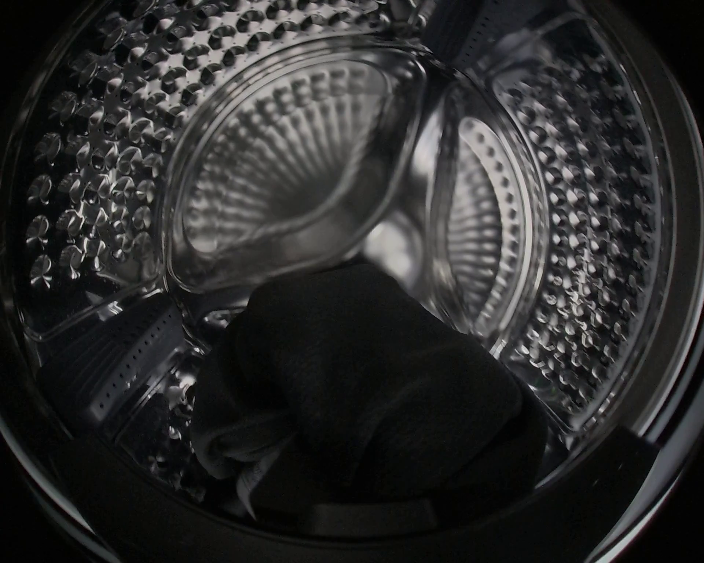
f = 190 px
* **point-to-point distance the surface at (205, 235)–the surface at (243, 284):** 7.0 cm
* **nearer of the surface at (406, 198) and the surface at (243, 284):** the surface at (406, 198)
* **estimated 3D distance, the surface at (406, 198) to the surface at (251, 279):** 16.8 cm
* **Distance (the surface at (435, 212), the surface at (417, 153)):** 5.8 cm
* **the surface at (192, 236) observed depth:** 17.0 cm
